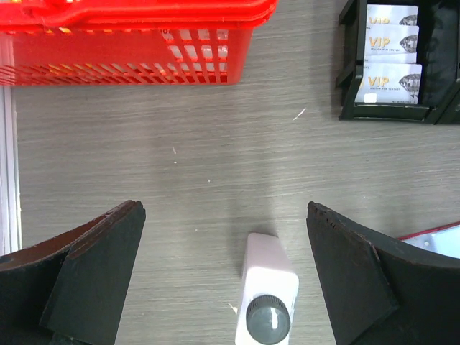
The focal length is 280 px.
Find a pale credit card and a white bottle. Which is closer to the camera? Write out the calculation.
Pale credit card: pixel (389, 83), depth ≈ 37.1 cm
White bottle: pixel (270, 280), depth ≈ 23.7 cm
Compare the depths: 23.7 < 37.1
Closer: white bottle
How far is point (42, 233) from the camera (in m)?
0.419
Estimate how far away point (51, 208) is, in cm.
41.9
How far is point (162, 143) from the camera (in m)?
0.410
